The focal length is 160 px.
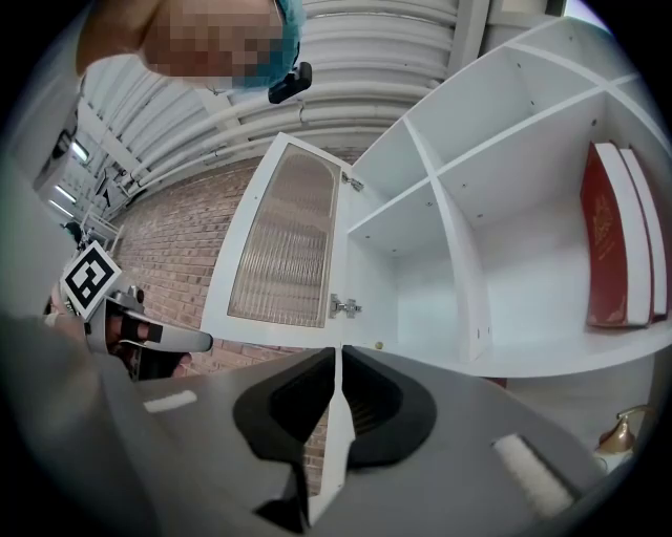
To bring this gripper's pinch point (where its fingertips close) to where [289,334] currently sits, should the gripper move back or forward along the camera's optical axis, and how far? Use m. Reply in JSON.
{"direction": "forward", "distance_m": 0.211}

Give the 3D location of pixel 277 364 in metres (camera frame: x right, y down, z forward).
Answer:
(-0.030, 0.049, 0.072)

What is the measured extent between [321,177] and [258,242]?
310 mm

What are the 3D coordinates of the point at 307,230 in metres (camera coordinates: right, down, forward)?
(-0.076, -0.103, 0.403)

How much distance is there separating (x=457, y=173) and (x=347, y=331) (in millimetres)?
421

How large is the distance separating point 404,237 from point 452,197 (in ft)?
0.627

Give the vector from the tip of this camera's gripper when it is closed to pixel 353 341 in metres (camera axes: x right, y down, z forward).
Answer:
(0.051, 0.135, 0.285)

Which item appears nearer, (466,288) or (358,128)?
(466,288)

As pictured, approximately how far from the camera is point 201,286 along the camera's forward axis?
74.7 cm

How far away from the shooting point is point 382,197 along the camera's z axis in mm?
642

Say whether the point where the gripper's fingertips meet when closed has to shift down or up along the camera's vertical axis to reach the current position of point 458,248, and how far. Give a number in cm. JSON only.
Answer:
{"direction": "up", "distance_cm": 8.3}

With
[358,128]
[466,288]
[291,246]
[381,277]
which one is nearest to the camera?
[466,288]

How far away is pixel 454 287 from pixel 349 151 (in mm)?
1149

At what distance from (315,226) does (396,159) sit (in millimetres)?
414

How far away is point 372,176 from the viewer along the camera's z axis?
0.595m

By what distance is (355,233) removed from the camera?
18.29 inches

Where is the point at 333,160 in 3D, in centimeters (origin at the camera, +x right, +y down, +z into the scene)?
(-1.1, -41.3, 53.3)

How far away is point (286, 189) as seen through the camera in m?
0.402

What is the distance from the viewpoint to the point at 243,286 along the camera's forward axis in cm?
29.5

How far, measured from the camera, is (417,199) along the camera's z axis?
12.05 inches

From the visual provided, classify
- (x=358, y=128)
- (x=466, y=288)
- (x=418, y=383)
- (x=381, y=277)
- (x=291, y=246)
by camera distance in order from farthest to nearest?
(x=358, y=128) > (x=381, y=277) > (x=291, y=246) > (x=466, y=288) > (x=418, y=383)

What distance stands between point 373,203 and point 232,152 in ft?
4.553

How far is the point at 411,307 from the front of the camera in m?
0.486

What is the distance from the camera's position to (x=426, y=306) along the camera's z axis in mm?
441

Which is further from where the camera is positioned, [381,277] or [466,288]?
[381,277]

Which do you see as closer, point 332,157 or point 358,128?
point 332,157

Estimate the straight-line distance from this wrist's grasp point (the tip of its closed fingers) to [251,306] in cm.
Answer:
25.1
